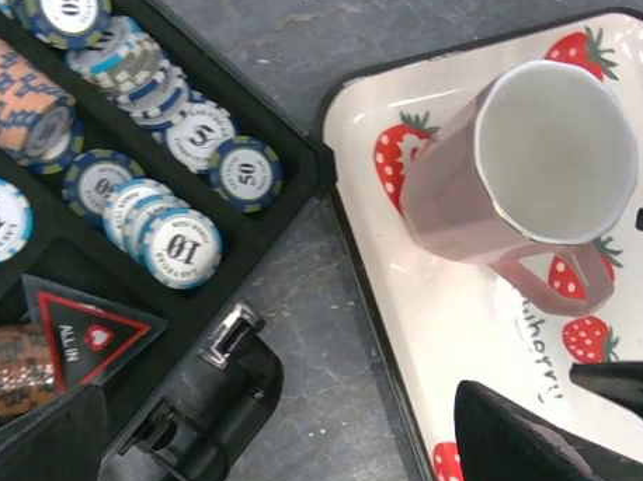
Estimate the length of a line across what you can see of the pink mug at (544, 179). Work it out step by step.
True size ≈ 9.1 cm
Opposite edges: (442, 126), (617, 218)
Apparent size = √((617 - 442)² + (218 - 126)²) = 198 px
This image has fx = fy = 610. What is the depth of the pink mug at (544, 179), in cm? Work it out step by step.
Distance = focal length × true size / apparent size = 610 × 9.1 / 198 = 28.0 cm
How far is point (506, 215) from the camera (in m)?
0.26
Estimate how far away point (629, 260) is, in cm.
40.4
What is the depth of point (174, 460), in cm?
32.7
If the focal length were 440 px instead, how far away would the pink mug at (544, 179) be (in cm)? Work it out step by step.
Distance = focal length × true size / apparent size = 440 × 9.1 / 198 = 20.2 cm
